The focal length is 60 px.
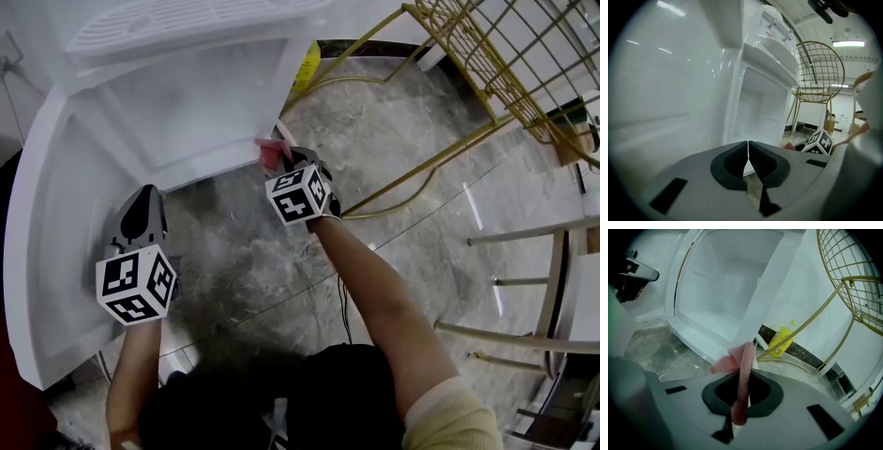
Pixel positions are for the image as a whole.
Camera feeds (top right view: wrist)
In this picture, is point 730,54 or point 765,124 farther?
point 765,124

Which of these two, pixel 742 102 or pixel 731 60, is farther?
pixel 742 102

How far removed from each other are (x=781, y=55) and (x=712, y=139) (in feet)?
0.924

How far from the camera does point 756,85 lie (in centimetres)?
30.7

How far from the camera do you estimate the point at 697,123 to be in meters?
0.089

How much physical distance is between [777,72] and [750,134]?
14.27 inches

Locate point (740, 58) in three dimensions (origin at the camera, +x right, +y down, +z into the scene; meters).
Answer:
(-0.013, -0.117, 0.127)

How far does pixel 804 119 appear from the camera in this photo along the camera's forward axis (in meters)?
0.801

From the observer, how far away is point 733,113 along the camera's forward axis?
16.5 cm

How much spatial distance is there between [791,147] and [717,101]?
0.342 meters

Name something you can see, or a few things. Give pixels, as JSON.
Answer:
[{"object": "door", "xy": [663, 86]}]

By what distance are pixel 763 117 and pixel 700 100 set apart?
349mm

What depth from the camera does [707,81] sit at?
0.296ft

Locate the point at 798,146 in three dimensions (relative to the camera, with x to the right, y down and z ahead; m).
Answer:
(0.244, 0.169, 0.225)

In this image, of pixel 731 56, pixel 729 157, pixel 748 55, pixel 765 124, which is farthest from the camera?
pixel 765 124

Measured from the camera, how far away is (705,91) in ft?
0.302

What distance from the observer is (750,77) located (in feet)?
0.793

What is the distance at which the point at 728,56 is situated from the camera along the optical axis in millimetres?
104
